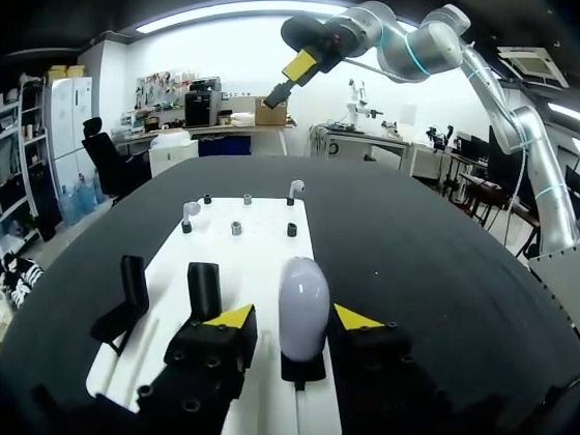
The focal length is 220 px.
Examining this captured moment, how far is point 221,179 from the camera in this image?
0.433 metres

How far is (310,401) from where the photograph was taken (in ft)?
0.284

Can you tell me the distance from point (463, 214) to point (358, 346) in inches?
17.05

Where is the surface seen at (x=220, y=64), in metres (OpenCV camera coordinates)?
(-0.999, -2.160, 2.419)

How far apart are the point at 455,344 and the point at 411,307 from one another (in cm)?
5.5

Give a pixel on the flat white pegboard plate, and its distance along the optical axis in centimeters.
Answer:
[252, 264], 19.1 centimeters

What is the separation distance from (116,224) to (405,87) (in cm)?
360.7

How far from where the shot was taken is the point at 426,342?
0.400 feet

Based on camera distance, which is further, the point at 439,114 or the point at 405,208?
the point at 439,114

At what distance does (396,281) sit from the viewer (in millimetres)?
186

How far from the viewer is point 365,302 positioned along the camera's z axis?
6.43 inches

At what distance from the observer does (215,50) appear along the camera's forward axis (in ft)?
7.604

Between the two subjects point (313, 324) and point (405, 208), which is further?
point (405, 208)

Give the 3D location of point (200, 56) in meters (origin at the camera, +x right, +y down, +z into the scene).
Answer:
(-1.316, -2.347, 2.339)

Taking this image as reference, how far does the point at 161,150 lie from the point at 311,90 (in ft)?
6.725

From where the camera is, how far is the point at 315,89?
261.4cm

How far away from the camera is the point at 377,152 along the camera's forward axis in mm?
2838

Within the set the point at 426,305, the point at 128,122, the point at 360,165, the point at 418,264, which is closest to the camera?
the point at 426,305
